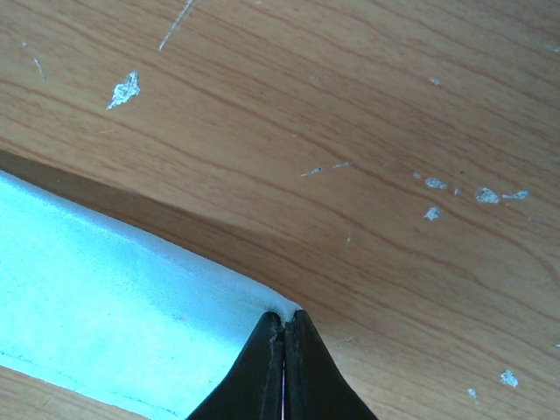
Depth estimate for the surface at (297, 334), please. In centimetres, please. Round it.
8 centimetres or so.

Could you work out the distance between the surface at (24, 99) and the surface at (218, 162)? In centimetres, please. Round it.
Around 6 centimetres.

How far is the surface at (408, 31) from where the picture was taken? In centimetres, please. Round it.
10 centimetres.

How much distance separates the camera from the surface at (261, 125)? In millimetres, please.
Roughly 103 millimetres.

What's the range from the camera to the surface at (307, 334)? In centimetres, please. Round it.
The camera is 8 centimetres from the surface at (307, 334).

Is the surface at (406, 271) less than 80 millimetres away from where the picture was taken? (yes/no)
no

